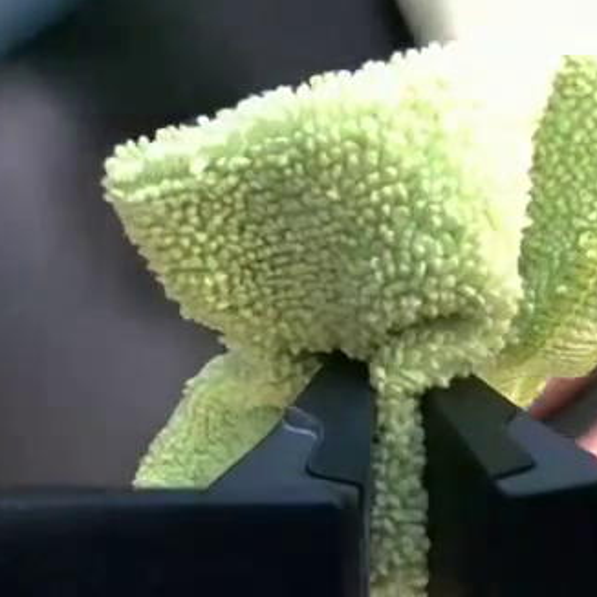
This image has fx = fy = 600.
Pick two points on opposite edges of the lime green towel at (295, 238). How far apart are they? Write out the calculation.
Physical size ≈ 9.3 cm
Edge pixels: (114, 156), (586, 371)
Size in the image = √((586 - 114)² + (371 - 156)²) = 519 px
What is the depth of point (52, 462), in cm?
23.8
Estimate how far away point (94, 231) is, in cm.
22.3
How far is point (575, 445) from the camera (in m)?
0.067
